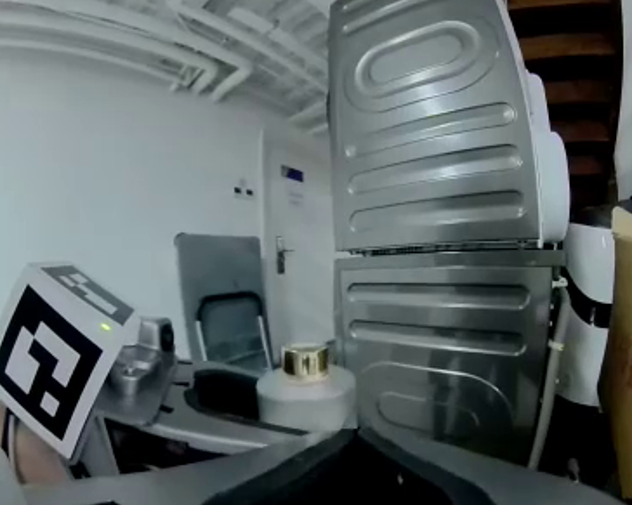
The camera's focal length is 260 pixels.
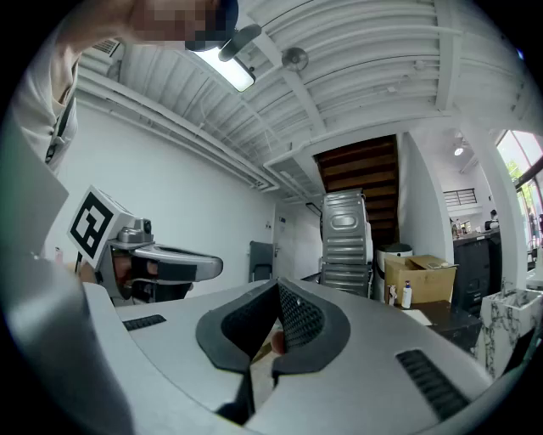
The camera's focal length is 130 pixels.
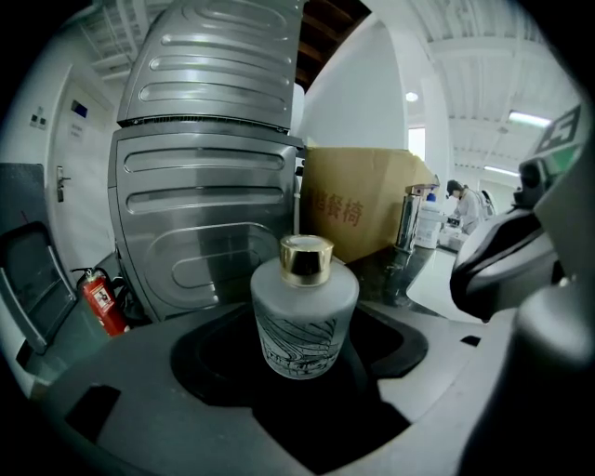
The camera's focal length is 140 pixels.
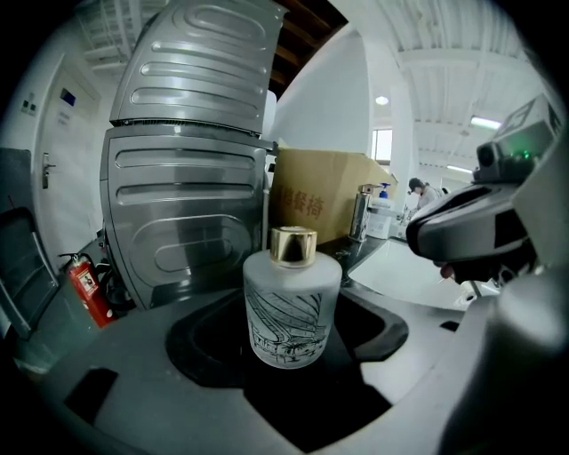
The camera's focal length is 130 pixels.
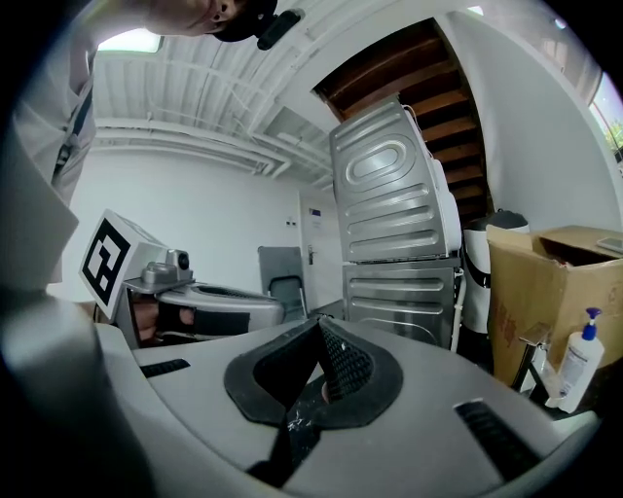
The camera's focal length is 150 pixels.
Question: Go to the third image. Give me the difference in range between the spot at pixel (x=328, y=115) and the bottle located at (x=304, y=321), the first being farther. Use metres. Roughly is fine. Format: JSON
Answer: {"result_m": 1.02}

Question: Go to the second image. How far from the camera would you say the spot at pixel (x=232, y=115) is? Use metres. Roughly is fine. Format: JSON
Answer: {"result_m": 1.36}

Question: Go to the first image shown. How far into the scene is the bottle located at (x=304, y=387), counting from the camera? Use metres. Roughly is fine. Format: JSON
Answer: {"result_m": 0.14}

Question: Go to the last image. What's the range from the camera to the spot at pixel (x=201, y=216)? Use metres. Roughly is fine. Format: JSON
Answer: {"result_m": 1.38}

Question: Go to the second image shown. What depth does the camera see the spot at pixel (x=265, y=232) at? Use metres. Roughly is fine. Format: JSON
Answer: {"result_m": 2.70}

